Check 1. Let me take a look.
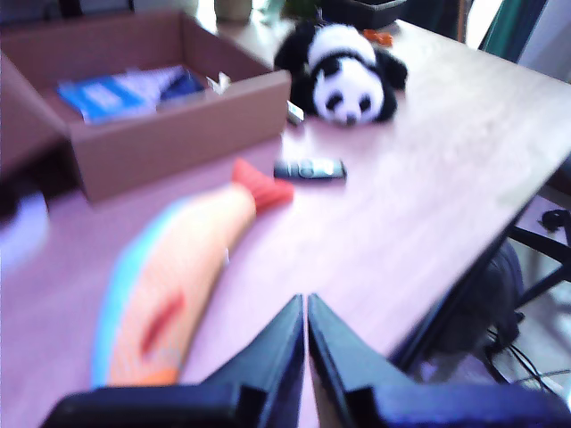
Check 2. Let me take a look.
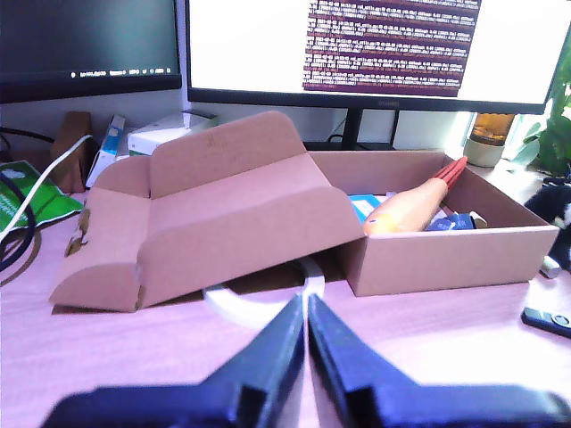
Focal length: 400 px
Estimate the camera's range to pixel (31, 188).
Somewhere near 43.5 centimetres.

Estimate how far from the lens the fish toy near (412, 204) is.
Depth: 44.4 centimetres.

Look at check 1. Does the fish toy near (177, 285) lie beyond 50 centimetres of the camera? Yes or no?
No.

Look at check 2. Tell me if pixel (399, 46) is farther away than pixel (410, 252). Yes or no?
Yes.

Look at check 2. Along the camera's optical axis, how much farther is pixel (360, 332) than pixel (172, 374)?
By about 5.6 centimetres.

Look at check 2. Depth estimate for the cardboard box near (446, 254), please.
It's roughly 37.8 centimetres from the lens.

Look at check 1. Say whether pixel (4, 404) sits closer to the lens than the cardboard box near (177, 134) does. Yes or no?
Yes.

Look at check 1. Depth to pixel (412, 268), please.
Approximately 31.5 centimetres.

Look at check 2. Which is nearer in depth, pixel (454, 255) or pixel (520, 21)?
Pixel (454, 255), I think.

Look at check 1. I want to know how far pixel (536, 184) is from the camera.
Looks like 42.6 centimetres.

